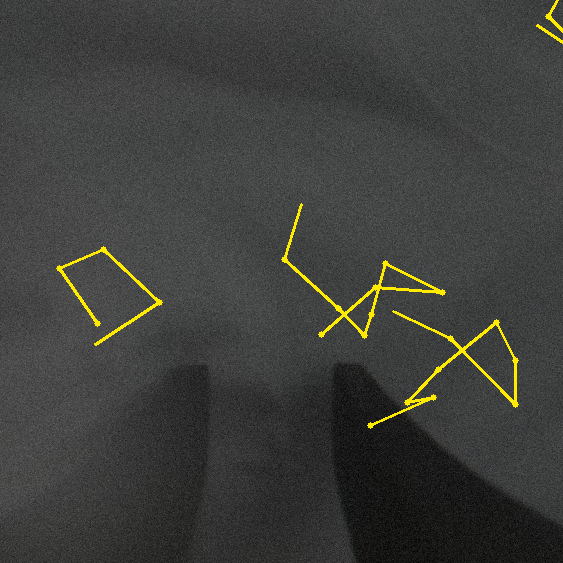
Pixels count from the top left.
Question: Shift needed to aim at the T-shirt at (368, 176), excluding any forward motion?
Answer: 2.3 centimeters to the right, 4.0 centimeters up

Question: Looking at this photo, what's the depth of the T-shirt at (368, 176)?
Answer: about 14.0 centimeters

